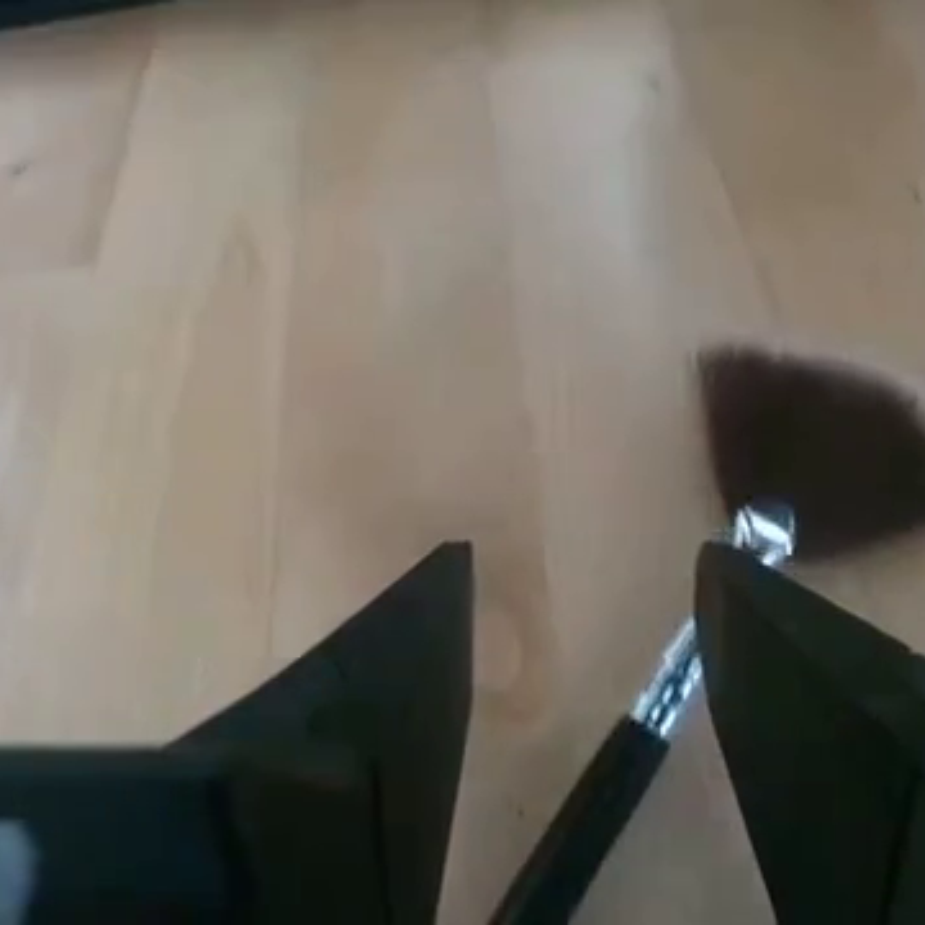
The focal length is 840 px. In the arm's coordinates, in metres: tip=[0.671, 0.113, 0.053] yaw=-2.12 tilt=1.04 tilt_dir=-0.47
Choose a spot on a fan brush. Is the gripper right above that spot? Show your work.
Fan brush: pixel (815, 445)
Where the gripper would land: (587, 657)
Gap right in the picture ≈ 0.040 m
Gap up in the picture ≈ 0.035 m
Picture right, in the arm's axes = (cos(yaw), sin(yaw)) = (cos(-2.12), sin(-2.12)) = (-0.522, -0.853)
Picture up, in the arm's axes = (-sin(yaw), cos(yaw)) = (0.853, -0.522)
Move = gap right × picture right + gap up × picture up = 0.040 × (-0.522, -0.853) + 0.035 × (0.853, -0.522) = (0.009, -0.052) m
New position = tip + move = (0.671, 0.113) + (0.009, -0.052) = (0.680, 0.061) m
Length of the move = √(0.009² + (-0.052)²) = 0.053 m
Lined up (within 0.02 m)? 0.053 ≥ 0.02, so no
